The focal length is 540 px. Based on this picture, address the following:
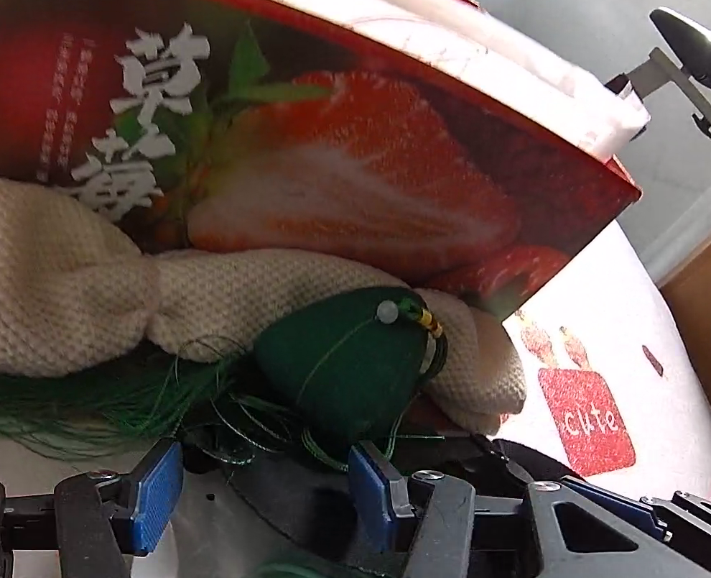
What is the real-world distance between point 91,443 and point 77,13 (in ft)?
0.47

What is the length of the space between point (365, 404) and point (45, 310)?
11.7cm

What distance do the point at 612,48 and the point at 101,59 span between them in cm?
119.7

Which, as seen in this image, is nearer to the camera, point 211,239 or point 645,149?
point 211,239

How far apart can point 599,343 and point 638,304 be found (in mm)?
151

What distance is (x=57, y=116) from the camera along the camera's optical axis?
0.16m

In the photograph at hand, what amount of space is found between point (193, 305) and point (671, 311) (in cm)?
61.0

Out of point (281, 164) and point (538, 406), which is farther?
point (538, 406)

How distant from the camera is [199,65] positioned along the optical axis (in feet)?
0.52

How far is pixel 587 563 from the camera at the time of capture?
0.220ft

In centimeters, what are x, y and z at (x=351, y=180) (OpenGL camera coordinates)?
(-0.1, 4.4, -21.6)

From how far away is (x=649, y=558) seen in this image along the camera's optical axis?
6.7 cm

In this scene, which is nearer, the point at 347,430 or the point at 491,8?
the point at 347,430

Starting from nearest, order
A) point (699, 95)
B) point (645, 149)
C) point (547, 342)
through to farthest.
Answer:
point (547, 342) < point (699, 95) < point (645, 149)

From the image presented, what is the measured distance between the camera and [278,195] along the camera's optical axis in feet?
0.70

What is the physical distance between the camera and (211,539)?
16.8 centimetres

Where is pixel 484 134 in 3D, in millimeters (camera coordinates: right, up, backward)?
(54, 63, -211)

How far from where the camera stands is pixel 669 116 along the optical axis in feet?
3.30

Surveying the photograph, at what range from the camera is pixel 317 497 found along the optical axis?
18.8 cm

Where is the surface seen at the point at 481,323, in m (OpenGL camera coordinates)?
(0.068, -0.017, -0.281)

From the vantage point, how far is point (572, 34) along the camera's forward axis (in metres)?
1.07

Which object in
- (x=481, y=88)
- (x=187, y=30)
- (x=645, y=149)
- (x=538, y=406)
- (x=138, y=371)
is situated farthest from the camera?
(x=645, y=149)

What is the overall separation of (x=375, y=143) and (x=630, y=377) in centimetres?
33.6
